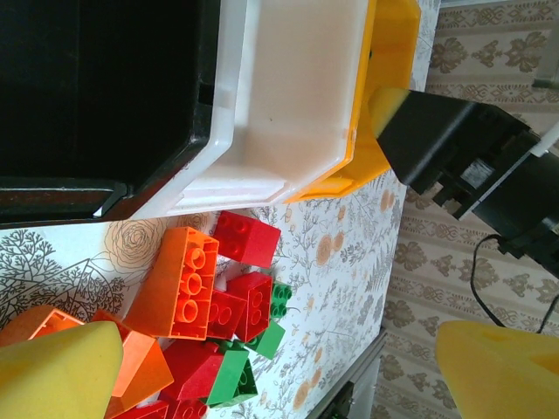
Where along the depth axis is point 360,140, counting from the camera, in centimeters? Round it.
33 cm

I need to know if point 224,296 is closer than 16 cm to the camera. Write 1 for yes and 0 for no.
0

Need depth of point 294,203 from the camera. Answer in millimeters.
340 mm

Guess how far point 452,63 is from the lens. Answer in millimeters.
677 mm

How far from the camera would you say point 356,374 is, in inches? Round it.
26 in

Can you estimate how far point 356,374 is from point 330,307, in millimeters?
265 mm

